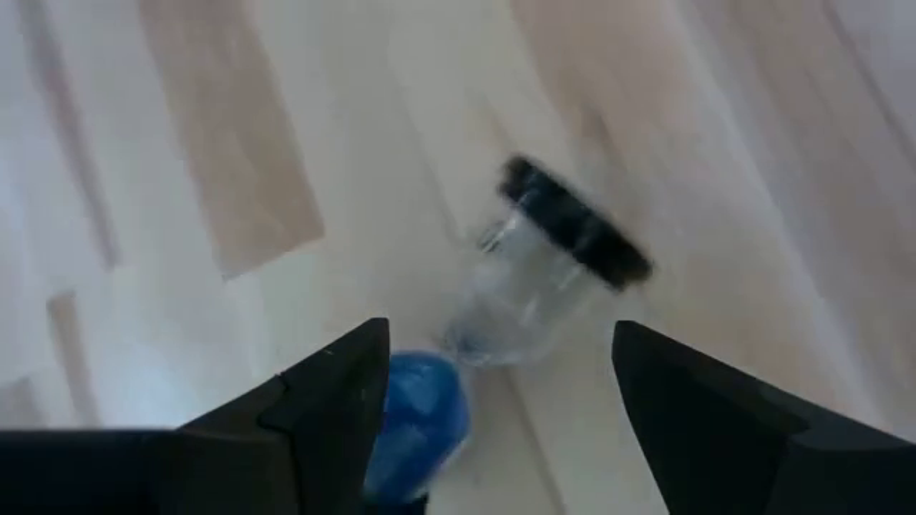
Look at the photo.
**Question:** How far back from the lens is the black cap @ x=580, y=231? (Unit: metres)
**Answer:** 0.10 metres

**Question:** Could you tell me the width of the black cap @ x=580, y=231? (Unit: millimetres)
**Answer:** 11 millimetres

